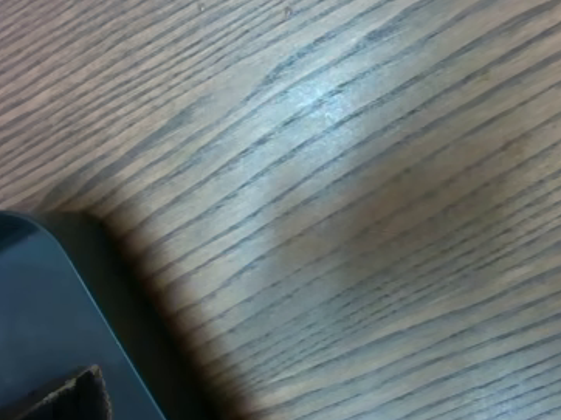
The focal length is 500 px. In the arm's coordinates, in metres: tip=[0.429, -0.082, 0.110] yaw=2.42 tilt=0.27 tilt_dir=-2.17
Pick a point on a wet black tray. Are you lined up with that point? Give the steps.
Wet black tray: at (6, 306)
Going straight down, the gripper lands at: (356, 249)
Error right in the picture ≈ -0.151 m
Error up in the picture ≈ -0.028 m
Picture right, in the arm's axes = (cos(yaw), sin(yaw)) = (cos(2.42), sin(2.42)) = (-0.751, 0.661)
Picture up, in the arm's axes = (-sin(yaw), cos(yaw)) = (-0.661, -0.751)
Move = error right × picture right + error up × picture up = -0.151 × (-0.751, 0.661) + (-0.028) × (-0.661, -0.751) = (0.132, -0.079) m
New position = tip + move = (0.429, -0.082) + (0.132, -0.079) = (0.561, -0.161) m
Length of the move = √(0.132² + (-0.079)²) = 0.154 m
Lined up (within 0.02 m)? 0.154 ≥ 0.02, so no
